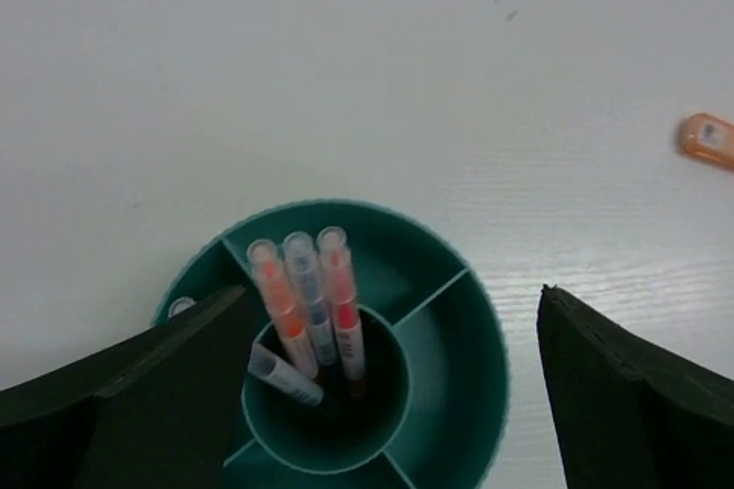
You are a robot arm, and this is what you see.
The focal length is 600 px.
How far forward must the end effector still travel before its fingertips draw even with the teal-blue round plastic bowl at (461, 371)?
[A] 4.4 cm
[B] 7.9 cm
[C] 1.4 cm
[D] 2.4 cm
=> A
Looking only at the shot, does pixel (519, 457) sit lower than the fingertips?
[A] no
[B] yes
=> B
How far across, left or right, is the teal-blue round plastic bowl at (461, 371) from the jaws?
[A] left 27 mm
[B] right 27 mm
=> B
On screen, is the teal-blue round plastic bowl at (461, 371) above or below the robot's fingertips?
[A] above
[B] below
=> B
